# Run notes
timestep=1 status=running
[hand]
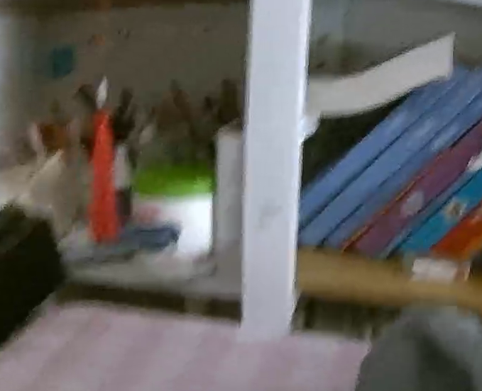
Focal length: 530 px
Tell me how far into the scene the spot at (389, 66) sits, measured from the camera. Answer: Approx. 399 mm.
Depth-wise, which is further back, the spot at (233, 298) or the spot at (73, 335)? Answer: The spot at (233, 298).
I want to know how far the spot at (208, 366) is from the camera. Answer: Approx. 368 mm.
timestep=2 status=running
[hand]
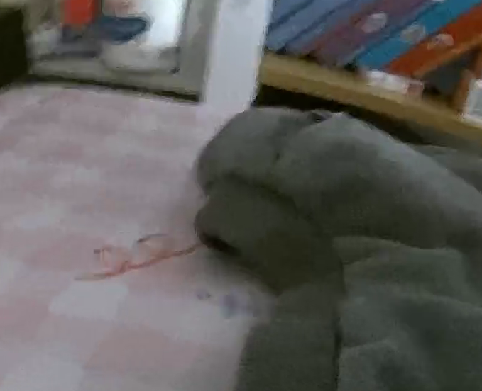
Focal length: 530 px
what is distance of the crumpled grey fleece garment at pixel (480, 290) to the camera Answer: Approx. 167 mm.
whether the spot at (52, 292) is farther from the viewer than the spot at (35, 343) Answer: Yes.
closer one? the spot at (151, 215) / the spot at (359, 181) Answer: The spot at (359, 181).
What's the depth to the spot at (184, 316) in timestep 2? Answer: Approx. 213 mm.
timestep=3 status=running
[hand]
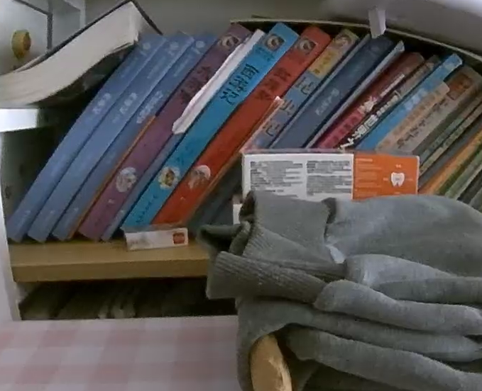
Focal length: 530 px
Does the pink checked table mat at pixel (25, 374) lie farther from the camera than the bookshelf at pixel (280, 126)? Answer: No.
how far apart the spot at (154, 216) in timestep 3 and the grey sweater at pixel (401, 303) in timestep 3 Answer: Approx. 287 mm.
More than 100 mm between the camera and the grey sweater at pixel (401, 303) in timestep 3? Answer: Yes.
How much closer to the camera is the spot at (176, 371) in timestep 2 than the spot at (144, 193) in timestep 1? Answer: 318 mm.
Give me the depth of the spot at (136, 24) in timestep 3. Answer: Approx. 451 mm.
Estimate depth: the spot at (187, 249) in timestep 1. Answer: Approx. 497 mm.
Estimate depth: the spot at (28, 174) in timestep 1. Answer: Approx. 566 mm.
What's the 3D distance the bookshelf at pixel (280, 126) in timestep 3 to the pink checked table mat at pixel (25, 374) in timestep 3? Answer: Approx. 295 mm.
